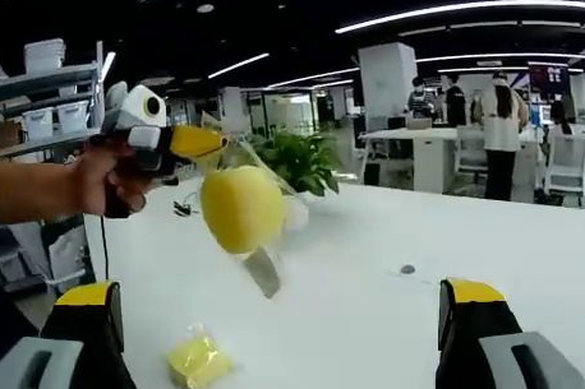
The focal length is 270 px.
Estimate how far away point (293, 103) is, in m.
5.709
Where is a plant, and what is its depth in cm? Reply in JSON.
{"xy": [302, 160], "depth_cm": 82.6}
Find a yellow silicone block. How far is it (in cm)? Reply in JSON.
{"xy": [197, 362], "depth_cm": 32.3}
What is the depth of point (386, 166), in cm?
402.4
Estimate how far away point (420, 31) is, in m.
4.222
